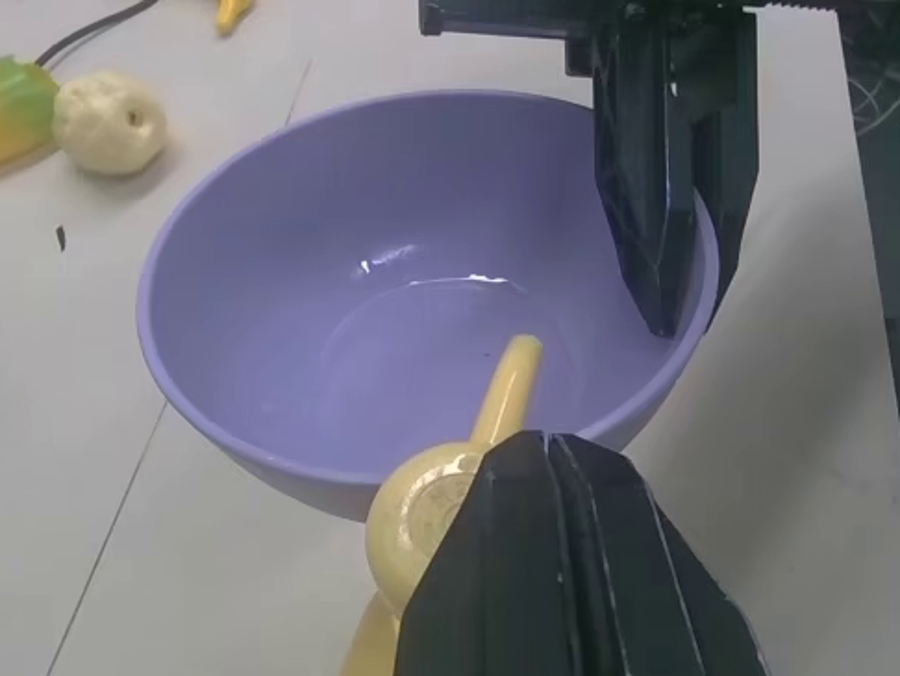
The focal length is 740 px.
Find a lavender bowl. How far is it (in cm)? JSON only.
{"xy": [367, 317], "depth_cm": 22.2}
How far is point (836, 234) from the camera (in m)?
0.396
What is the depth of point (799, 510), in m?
0.318
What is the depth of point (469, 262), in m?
0.228
